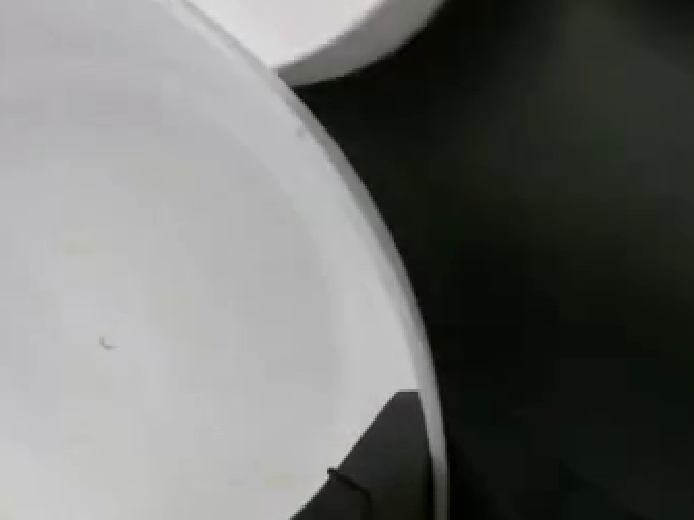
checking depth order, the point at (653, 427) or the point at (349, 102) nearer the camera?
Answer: the point at (653, 427)
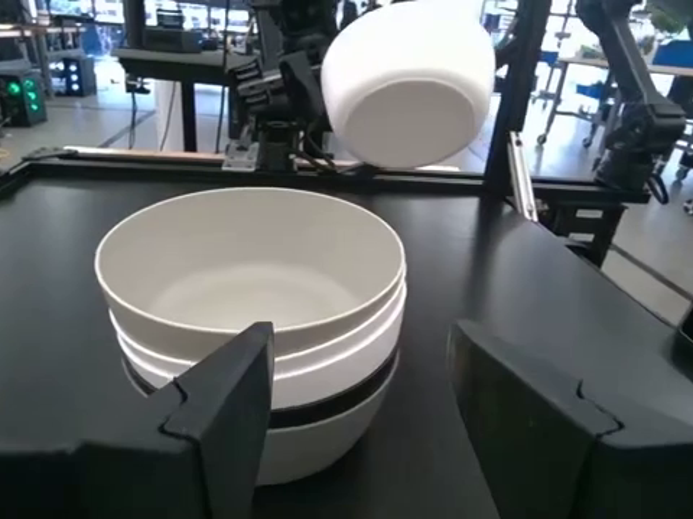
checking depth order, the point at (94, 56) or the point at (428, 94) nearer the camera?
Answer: the point at (428, 94)
